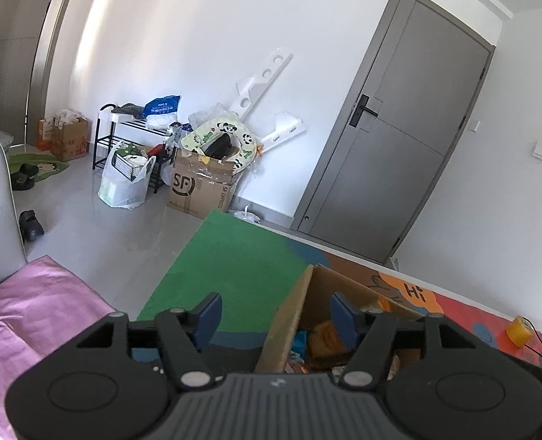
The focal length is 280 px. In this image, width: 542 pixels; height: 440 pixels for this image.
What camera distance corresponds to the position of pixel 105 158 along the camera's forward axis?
6.148 ft

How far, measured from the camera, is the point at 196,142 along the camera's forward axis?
150.0 cm

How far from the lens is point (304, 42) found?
147.9cm

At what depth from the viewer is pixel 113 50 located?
1564mm

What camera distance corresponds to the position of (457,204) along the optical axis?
144.6 cm

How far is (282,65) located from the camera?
61.09 inches

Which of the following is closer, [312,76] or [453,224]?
[453,224]

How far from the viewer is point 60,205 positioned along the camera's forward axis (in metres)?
1.333

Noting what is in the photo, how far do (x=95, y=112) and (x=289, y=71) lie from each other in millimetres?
1565

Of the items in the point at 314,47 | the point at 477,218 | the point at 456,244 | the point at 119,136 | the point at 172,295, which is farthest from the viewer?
the point at 119,136

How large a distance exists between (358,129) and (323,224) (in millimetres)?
743

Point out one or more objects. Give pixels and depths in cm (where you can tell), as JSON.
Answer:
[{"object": "box", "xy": [279, 326]}, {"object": "yellow tape roll", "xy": [518, 326]}, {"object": "pink cloth", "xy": [30, 311]}, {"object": "SF carton", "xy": [198, 189], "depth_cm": 164.5}]

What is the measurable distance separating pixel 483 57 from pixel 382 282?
2.020 meters

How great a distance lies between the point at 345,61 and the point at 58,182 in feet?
6.812

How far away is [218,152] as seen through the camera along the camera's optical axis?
158.7 centimetres

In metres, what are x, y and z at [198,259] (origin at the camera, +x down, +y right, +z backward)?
(0.053, -0.099, -0.365)

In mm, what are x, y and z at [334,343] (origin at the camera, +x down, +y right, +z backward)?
(124, 64, -253)

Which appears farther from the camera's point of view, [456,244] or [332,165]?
[332,165]
